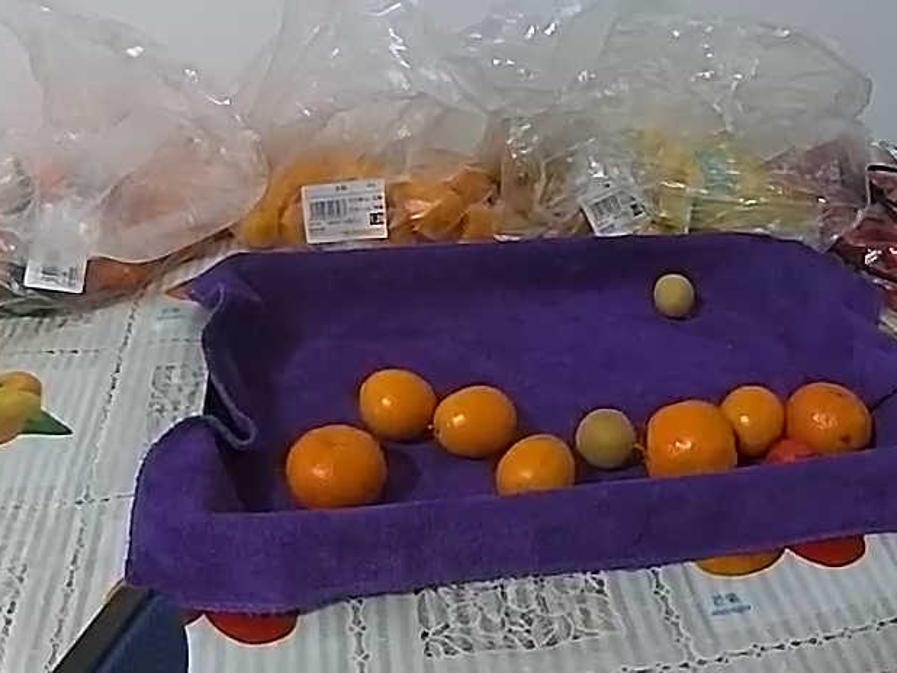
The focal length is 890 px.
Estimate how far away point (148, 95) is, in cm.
41.2
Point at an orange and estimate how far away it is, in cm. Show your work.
Pixel: (688, 438)
Edges: (644, 445), (732, 431)
Span in the image = √((732 - 644)² + (445 - 431)²) = 89 px
True span ≈ 3.8 cm
Depth = focal length × true span / span in the image = 890 × 3.8 / 89 = 38.0 cm
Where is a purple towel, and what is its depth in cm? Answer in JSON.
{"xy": [565, 522], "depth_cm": 34.3}
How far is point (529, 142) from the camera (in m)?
0.516
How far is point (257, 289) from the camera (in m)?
0.470
